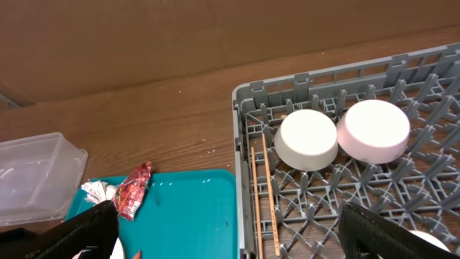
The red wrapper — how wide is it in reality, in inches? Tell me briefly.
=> 2.2 inches or so.
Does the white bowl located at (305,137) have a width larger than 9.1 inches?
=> No
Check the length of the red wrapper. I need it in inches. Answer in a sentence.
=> I make the red wrapper about 4.8 inches.
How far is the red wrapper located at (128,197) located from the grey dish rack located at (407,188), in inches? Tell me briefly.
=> roughly 21.5 inches
